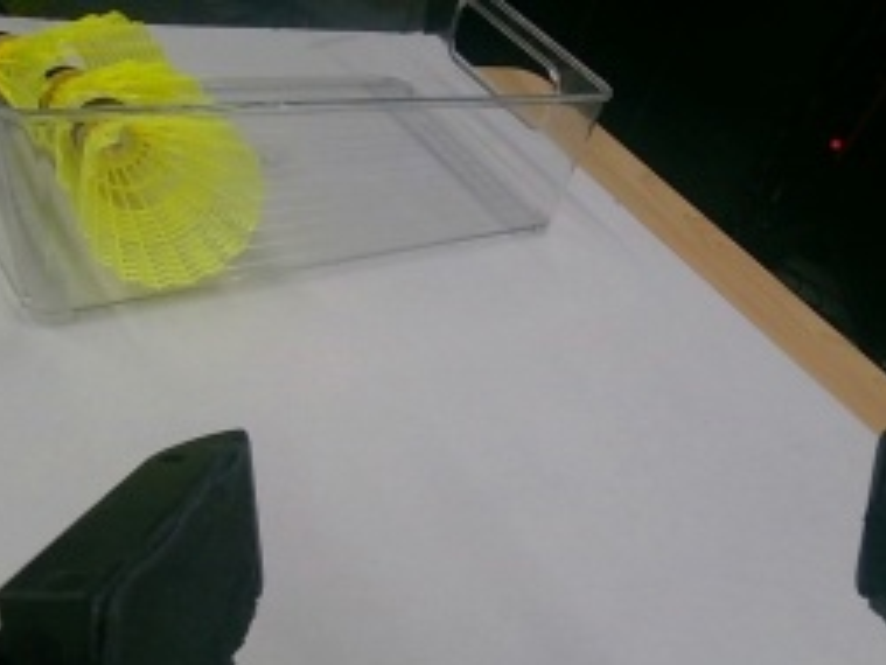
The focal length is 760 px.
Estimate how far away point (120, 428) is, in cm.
23.8
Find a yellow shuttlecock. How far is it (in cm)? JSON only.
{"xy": [155, 166], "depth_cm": 23.7}
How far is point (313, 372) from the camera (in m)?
0.280
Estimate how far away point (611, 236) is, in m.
0.419
